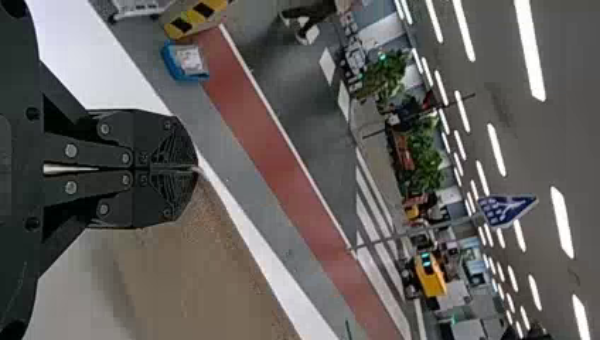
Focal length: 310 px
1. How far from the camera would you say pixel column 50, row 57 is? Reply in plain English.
Measured from the camera, pixel column 50, row 57 is 0.38m away.
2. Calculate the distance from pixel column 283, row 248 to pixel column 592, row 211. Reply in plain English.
Going straight from pixel column 283, row 248 to pixel column 592, row 211 covers 3.67m.
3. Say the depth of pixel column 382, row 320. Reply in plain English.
From where the picture was taken, pixel column 382, row 320 is about 4.11m away.
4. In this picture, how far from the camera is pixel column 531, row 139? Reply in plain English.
The depth of pixel column 531, row 139 is 4.47m.
